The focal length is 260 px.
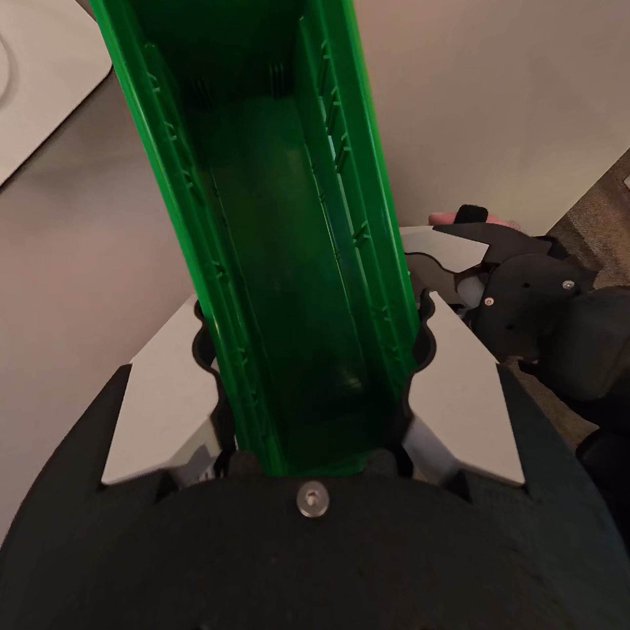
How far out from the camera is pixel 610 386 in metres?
0.104

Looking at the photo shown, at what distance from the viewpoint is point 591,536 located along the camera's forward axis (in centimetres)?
4.7

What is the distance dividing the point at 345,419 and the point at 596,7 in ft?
1.777

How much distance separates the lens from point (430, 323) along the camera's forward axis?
10.2 centimetres

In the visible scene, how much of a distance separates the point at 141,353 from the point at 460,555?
97 mm

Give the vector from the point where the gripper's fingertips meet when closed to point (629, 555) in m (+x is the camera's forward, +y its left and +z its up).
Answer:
(0.123, -0.326, -0.265)

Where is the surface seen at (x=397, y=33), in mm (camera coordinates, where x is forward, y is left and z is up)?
(283, -88, 301)

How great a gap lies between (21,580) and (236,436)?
0.084m

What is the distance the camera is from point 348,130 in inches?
5.59

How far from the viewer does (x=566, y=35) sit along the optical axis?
1.004ft

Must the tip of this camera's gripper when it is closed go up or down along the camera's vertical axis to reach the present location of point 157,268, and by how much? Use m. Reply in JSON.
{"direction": "up", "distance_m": 0.035}

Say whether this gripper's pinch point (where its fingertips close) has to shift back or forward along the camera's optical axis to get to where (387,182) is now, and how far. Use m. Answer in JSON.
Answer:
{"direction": "back", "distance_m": 0.022}

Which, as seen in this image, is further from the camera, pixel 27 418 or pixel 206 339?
pixel 27 418

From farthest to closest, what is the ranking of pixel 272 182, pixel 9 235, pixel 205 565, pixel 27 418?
1. pixel 27 418
2. pixel 9 235
3. pixel 272 182
4. pixel 205 565

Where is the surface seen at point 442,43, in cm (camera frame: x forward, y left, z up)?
(29.0, -14.0, 29.8)

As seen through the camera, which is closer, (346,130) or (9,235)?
(346,130)

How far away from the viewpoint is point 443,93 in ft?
0.975

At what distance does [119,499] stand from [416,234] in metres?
0.218

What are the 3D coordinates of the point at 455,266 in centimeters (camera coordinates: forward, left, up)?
(19.8, -10.5, 3.6)

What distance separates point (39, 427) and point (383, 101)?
1.698ft

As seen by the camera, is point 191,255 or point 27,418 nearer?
point 191,255

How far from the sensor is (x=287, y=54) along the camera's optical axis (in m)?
0.174

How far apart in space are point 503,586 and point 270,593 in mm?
35

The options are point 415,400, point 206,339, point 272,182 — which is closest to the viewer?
point 415,400

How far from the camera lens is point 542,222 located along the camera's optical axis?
1.096 feet

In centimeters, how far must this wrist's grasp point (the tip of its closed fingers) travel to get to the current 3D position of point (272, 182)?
10.1

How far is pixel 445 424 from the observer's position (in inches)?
2.60
